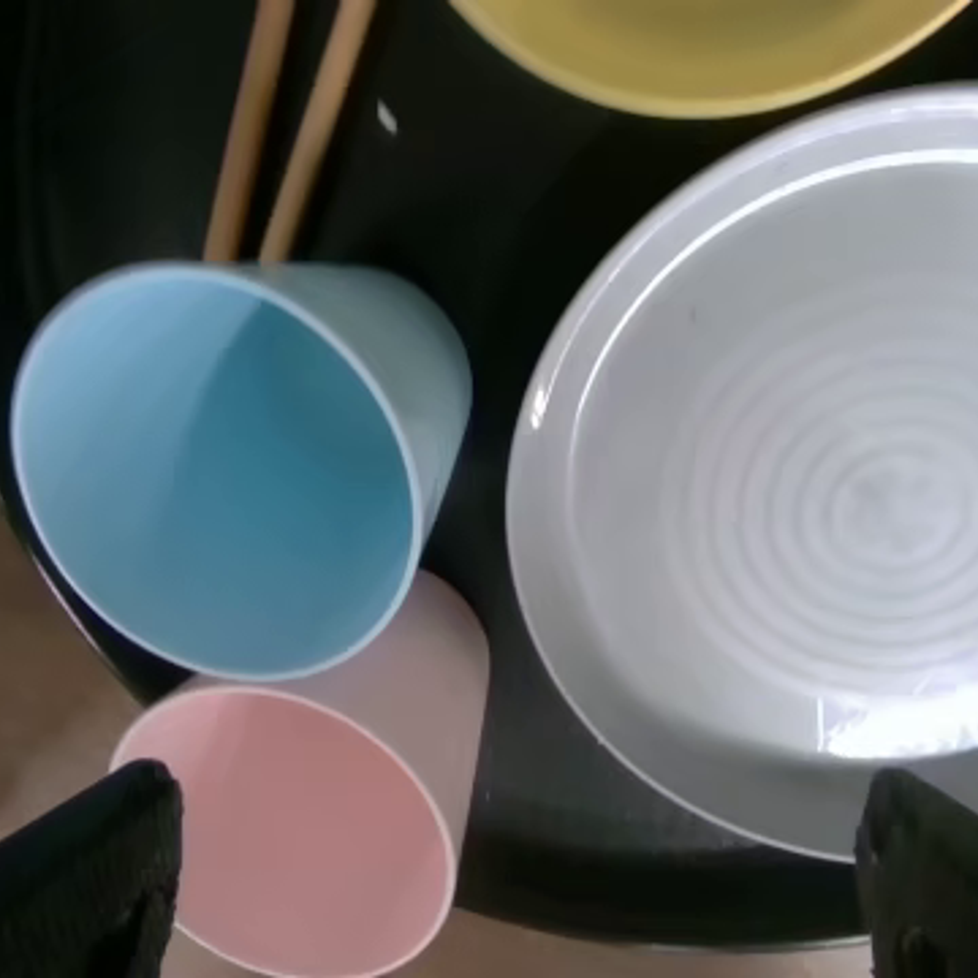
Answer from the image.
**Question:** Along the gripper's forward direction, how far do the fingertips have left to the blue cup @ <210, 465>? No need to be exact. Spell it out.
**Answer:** one hundred nine millimetres

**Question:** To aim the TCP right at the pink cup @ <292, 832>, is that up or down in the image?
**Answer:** down

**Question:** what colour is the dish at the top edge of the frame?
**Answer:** It's yellow.

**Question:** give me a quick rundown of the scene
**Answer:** A black tray-like surface holds a blue cup and a pink cup lying on their sides, with a large white plate to the right. Two thin wooden sticks and part of a yellow dish show at the top. Dark gripper fingers poke in at the bottom corners.

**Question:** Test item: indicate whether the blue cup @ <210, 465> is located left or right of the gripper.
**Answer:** left

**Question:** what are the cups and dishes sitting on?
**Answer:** They're on a dark, glossy tray-like surface.

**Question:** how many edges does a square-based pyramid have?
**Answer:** Eight

